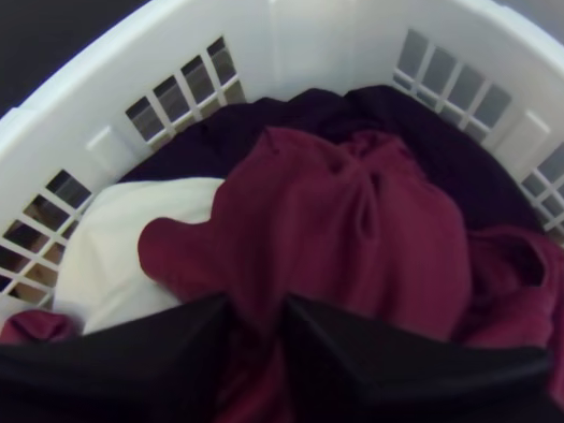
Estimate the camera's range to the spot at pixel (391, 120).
24.2 cm.
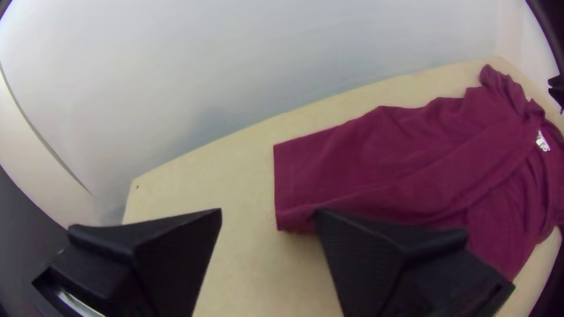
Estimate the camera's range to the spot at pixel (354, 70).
40.8 cm.
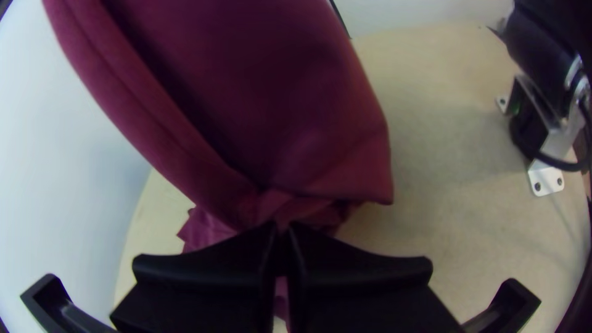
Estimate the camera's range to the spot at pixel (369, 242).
15.1 cm.
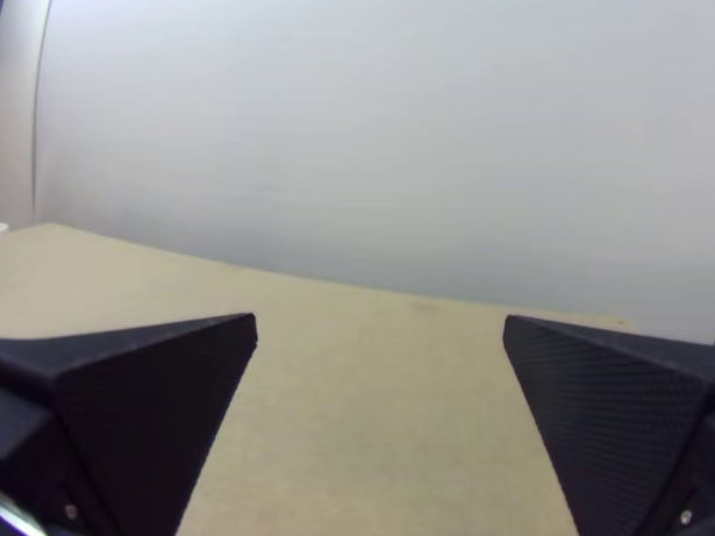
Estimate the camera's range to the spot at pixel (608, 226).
57.4 cm.
